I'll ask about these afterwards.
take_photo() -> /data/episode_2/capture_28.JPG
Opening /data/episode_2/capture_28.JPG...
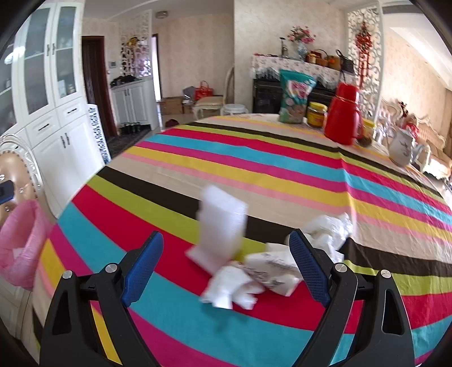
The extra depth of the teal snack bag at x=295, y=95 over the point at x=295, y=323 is 45.7cm.
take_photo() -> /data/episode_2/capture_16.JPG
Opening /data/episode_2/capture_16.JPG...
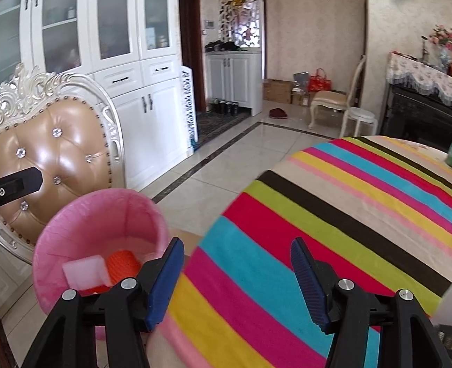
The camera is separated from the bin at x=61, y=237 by 30.0cm.
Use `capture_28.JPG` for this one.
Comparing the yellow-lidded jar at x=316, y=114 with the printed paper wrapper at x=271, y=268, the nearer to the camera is the printed paper wrapper.
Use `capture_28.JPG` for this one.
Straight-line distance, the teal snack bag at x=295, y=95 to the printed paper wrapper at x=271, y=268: 67.2cm.
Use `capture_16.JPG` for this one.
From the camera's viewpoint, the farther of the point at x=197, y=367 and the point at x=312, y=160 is the point at x=312, y=160.
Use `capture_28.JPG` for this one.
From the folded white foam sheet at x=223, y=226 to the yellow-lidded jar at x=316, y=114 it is 68.2cm.
